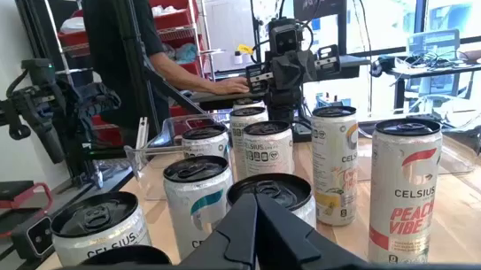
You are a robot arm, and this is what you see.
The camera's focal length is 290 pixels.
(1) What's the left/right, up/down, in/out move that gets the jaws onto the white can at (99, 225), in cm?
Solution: I'd say 9.1 centimeters to the left, 4.6 centimeters down and 5.4 centimeters forward.
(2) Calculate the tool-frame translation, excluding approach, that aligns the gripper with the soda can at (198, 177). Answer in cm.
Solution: To center the soda can at (198, 177) on the tool axis, the gripper moves 3.5 centimeters to the left and 4.0 centimeters down.
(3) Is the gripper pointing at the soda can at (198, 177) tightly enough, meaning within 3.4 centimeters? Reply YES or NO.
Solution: NO
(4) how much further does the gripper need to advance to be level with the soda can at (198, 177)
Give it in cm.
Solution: 11.0 centimeters from the fingertips.
